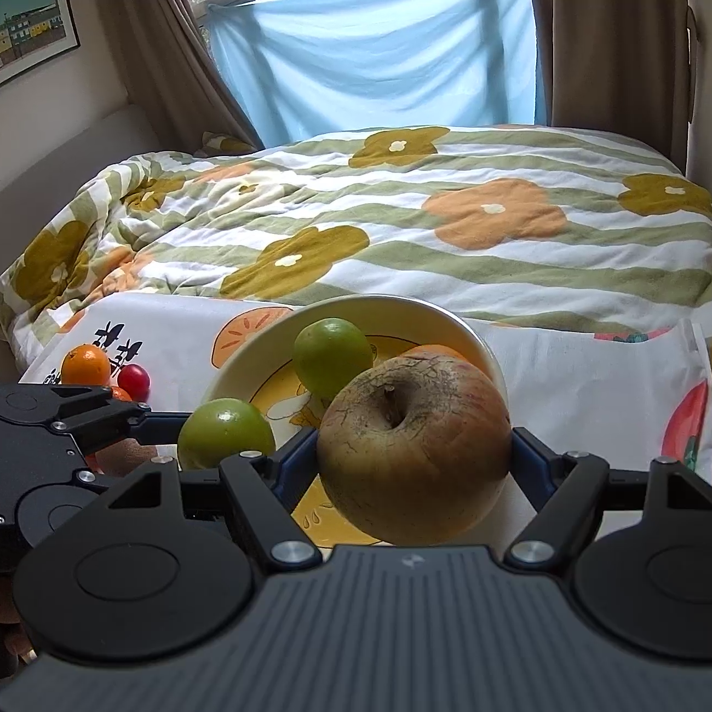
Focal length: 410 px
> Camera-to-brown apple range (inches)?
4.2in.
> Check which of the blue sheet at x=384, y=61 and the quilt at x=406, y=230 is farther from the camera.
The blue sheet.
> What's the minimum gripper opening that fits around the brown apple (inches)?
2.4in.
